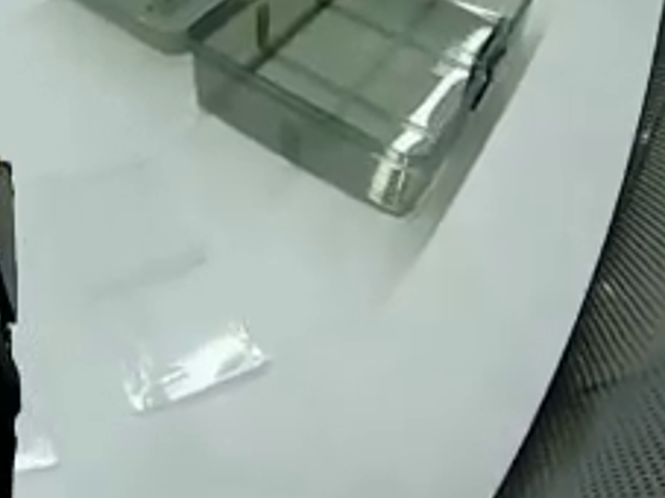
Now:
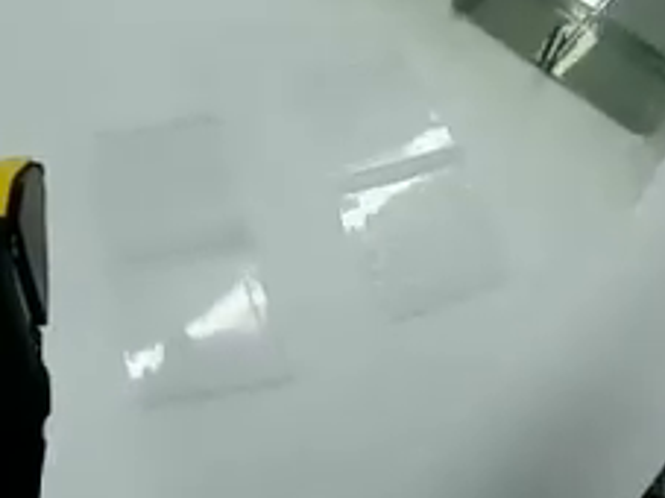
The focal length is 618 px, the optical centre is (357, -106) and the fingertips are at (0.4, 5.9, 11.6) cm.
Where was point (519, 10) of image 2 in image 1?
[267, 102]
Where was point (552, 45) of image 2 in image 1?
[301, 134]
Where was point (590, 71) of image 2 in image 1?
[342, 156]
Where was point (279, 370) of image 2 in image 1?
[55, 464]
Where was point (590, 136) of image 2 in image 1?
[343, 223]
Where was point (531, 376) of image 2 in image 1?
[300, 466]
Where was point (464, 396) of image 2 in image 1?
[233, 488]
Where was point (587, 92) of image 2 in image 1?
[339, 178]
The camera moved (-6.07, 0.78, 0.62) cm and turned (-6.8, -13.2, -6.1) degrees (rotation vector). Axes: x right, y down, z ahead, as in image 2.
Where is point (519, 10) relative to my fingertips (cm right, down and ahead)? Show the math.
Same point in image 1: (267, 102)
Lens distortion: too large to triangulate
Estimated depth ≈ 25.3 cm
Right of the camera ≈ 6.9 cm
Down from the camera ≈ 4.9 cm
From the fingertips = (right, down, depth) - fingertips = (6.9, 4.9, 25.3) - (0.4, 5.9, 11.6) = (6.5, -1.0, 13.7) cm
Between the fingers? no
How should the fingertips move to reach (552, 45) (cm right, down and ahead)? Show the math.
Same point in image 1: (301, 134)
Lens distortion: too large to triangulate
Estimated depth ≈ 24.1 cm
Right of the camera ≈ 8.1 cm
Down from the camera ≈ 6.2 cm
From the fingertips = (right, down, depth) - fingertips = (8.1, 6.2, 24.1) - (0.4, 5.9, 11.6) = (7.7, 0.3, 12.5) cm
Between the fingers? no
